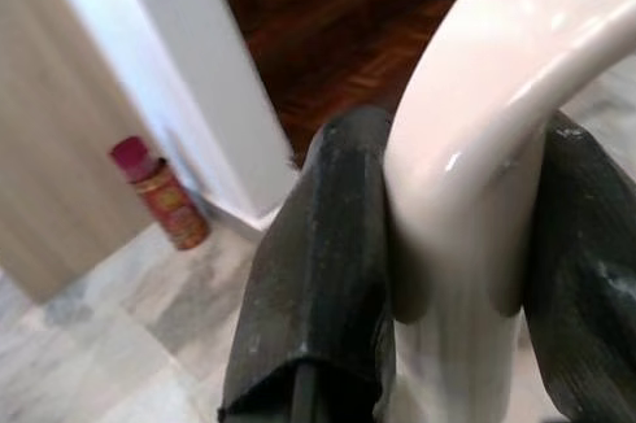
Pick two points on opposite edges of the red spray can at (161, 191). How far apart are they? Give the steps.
Real size ≈ 9.6 cm
Edges: (144, 204), (178, 179)
Size in the image = √((178 - 144)² + (204 - 179)²) = 42 px
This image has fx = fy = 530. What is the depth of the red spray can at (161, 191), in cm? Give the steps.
Distance = focal length × real size / size in the image = 530 × 9.6 / 42 = 121.1 cm
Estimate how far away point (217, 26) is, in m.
0.98
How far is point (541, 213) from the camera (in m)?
0.07
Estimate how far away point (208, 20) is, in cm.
97.0
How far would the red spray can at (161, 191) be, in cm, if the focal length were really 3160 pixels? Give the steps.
Distance = focal length × real size / size in the image = 3160 × 9.6 / 42 = 722.3 cm
